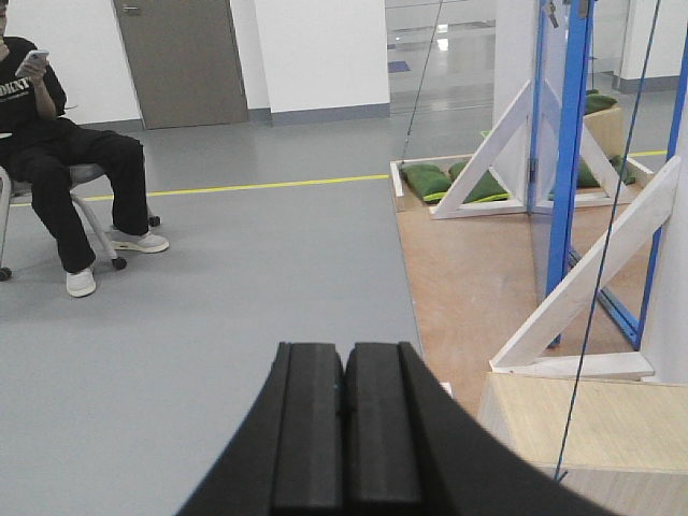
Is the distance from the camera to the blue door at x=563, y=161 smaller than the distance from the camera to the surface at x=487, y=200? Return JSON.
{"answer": true}
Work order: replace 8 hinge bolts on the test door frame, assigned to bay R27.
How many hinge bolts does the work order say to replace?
The work order says to replace 8 hinge bolts.
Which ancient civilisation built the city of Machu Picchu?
Machu Picchu was built by the Inca civilisation.
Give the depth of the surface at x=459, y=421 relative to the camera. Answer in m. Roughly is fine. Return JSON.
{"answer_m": 0.1}
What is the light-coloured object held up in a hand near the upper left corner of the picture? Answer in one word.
Phone
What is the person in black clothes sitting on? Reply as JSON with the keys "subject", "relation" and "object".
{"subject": "person", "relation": "on", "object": "chair"}
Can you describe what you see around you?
I see an indoor space with a grey floor crossed by a yellow line, and a person in black clothes sitting on the left. On the right there is a blue-framed door in a white structure with diagonal braces, with green bags lying on its base. My dark gripper is in view at the bottom of the picture.
